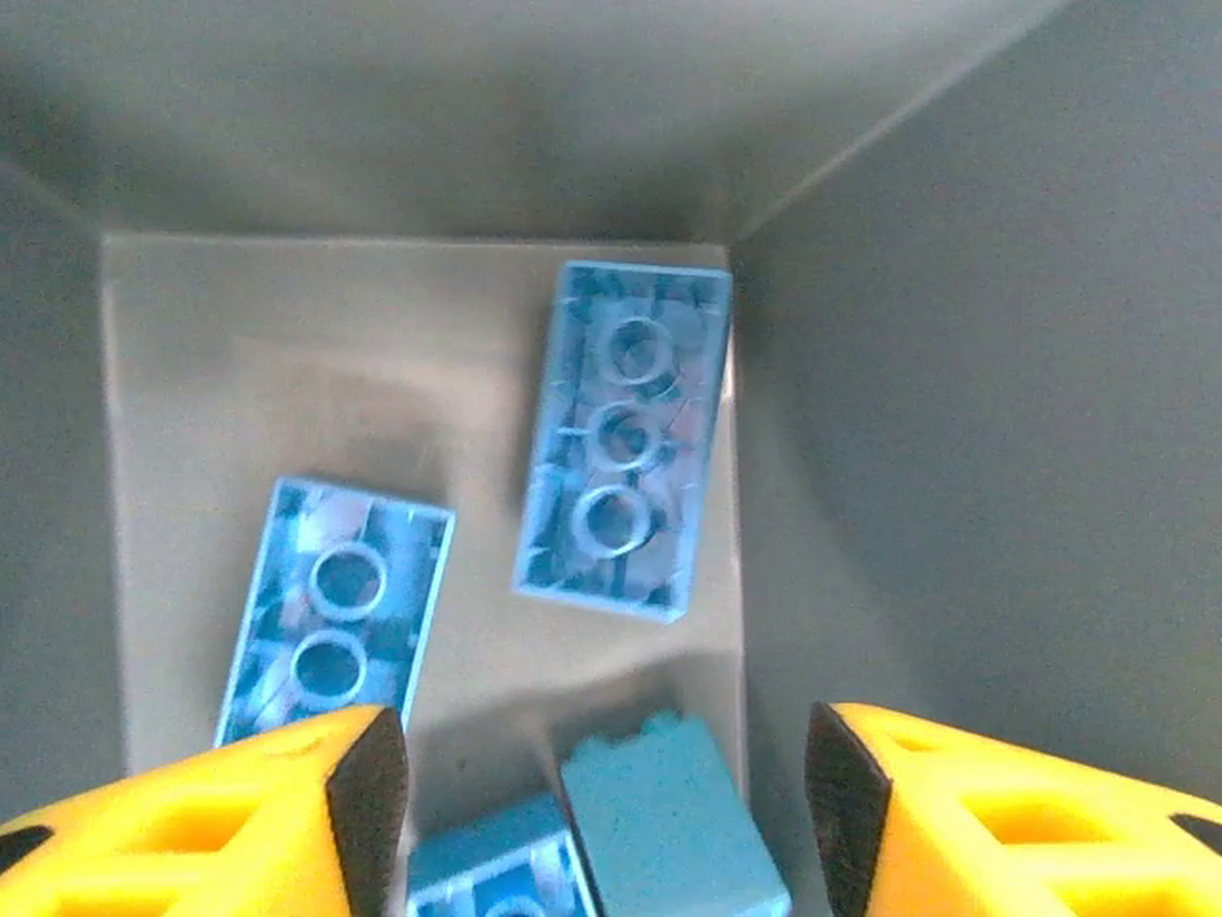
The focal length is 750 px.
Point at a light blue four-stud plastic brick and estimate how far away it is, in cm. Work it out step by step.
Position in the image: (673, 845)
Endpoints: (587, 862), (743, 807)
Size in pixels = sqrt((743 - 587)^2 + (862 - 807)^2) = 165 px
Actual size: about 3.1 cm
Distance = focal length * actual size / size in pixels = 750 * 3.1 / 165 = 14.1 cm
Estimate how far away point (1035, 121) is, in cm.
8.9
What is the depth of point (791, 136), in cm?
11.6
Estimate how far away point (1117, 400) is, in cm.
8.2
